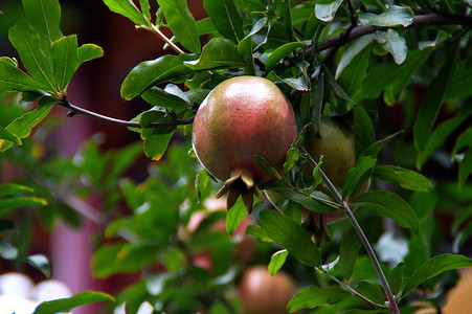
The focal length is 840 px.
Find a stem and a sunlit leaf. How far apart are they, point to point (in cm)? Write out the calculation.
Stem: pixel (120, 121), depth ≈ 60.1 cm
Sunlit leaf: pixel (32, 52), depth ≈ 62.5 cm
Gap across the image ≈ 8.6 cm
Depth gap = 62.5 − 60.1 = 2.4 cm
Total distance = √(gap across the image² + depth gap²) = √(8.6² + 2.4²) = 8.9 cm
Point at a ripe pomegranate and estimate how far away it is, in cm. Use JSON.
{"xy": [243, 134], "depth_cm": 55.9}
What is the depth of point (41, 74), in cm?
62.3
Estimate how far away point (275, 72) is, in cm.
63.8
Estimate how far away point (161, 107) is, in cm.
63.9
